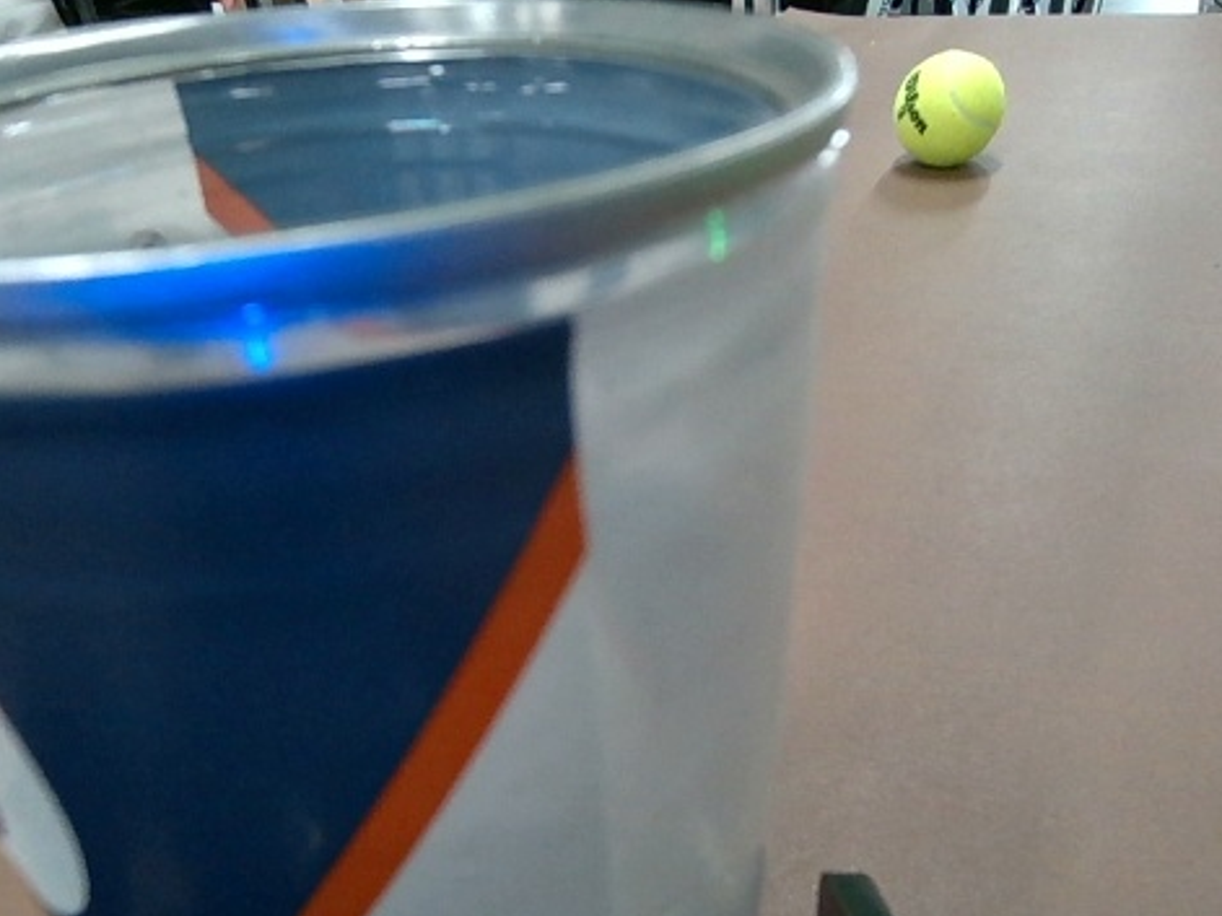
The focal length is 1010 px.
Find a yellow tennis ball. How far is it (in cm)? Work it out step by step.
Pixel: (950, 99)
Edges: (950, 50), (950, 164)
Apparent size = 164 − 50 = 114 px
Actual size ≈ 7.2 cm
Depth = focal length × actual size ÷ apparent size = 1010 × 7.2 ÷ 114 = 63.8 cm
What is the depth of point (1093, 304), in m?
0.488
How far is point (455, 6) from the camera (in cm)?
17.3
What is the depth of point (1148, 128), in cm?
69.1
